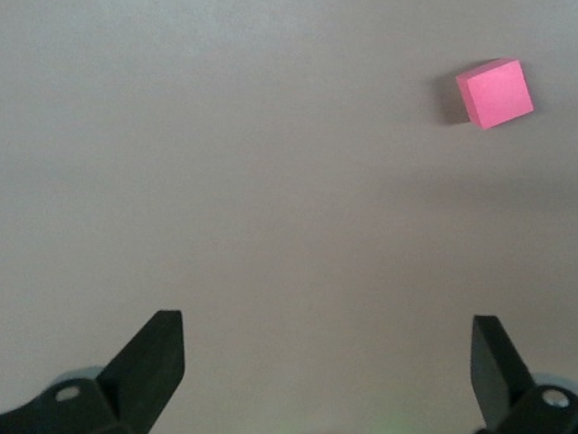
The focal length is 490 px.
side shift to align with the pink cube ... Right by 15.7 centimetres
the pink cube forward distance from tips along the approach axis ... 37.7 centimetres
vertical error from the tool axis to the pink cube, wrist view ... Up by 10.1 centimetres
